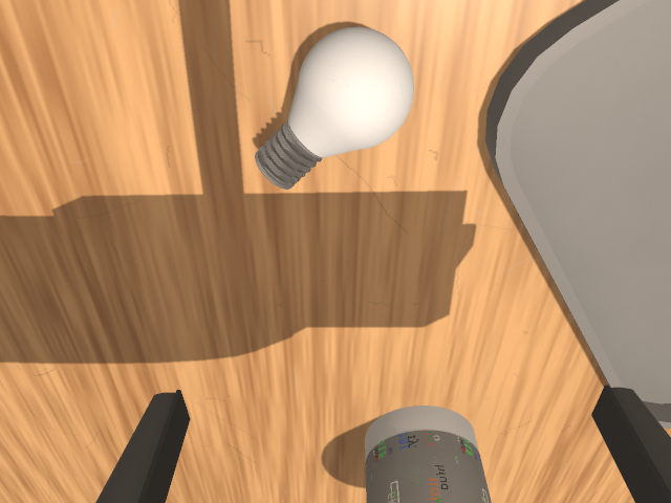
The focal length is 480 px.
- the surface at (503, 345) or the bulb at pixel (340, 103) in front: bulb at pixel (340, 103)
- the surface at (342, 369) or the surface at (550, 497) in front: surface at (342, 369)
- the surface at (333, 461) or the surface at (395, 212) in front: surface at (395, 212)
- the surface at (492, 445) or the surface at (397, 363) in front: surface at (397, 363)
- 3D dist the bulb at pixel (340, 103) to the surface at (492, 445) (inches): 9.0
